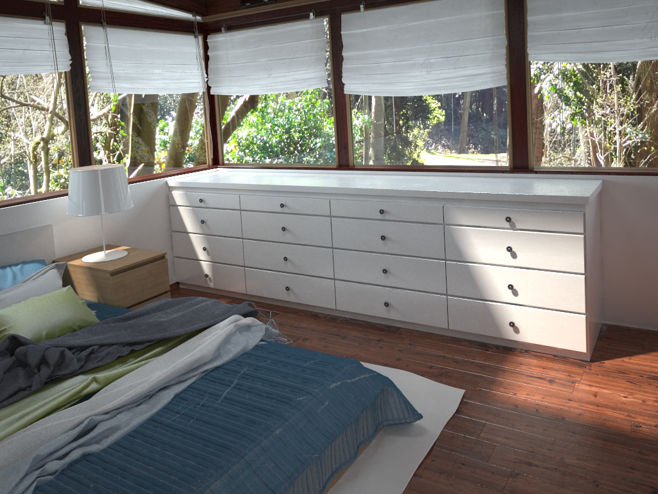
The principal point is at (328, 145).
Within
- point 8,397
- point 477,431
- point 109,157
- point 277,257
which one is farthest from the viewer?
point 109,157

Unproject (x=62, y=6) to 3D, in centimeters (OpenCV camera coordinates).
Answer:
(-185, -96, 389)

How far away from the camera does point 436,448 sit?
229 centimetres

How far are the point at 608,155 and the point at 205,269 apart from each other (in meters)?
2.96

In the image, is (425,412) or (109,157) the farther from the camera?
(109,157)

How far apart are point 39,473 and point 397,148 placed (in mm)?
2975

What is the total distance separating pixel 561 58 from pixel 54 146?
3.37 meters

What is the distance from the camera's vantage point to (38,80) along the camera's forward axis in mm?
3749

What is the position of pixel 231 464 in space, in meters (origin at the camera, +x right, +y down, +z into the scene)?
(-0.31, 1.02, 1.80)

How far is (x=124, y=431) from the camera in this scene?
1.97 meters

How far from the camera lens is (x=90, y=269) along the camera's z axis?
3427 millimetres

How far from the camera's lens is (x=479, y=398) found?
2643 millimetres

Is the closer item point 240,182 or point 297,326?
point 297,326

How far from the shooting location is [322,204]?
3.71 meters

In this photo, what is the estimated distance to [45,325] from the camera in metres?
2.75

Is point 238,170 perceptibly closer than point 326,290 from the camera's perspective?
No

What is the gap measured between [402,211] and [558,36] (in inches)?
56.1

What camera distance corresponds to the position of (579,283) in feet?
9.51

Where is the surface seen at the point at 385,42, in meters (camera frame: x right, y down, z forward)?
(0.41, -0.74, 4.05)

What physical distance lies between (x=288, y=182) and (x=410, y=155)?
0.91 metres

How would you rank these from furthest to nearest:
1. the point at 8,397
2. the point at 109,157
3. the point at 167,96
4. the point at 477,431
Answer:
1. the point at 167,96
2. the point at 109,157
3. the point at 477,431
4. the point at 8,397

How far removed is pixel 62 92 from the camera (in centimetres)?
390

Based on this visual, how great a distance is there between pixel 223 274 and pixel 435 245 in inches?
69.0
